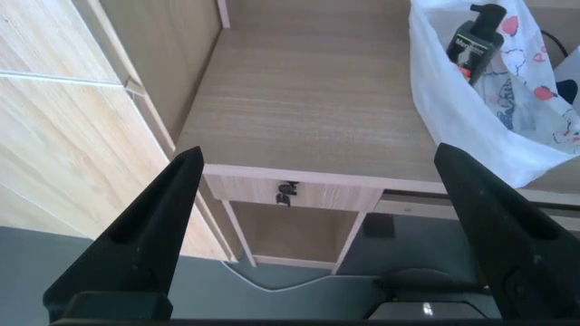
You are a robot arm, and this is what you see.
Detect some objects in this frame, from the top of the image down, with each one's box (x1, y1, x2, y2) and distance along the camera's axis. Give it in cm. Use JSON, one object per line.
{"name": "white plastic bag", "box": [410, 0, 580, 187], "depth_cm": 47.1}
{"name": "wooden cabinet", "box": [0, 0, 241, 261], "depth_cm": 38.2}
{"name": "black pump bottle", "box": [447, 4, 507, 85], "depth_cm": 44.6}

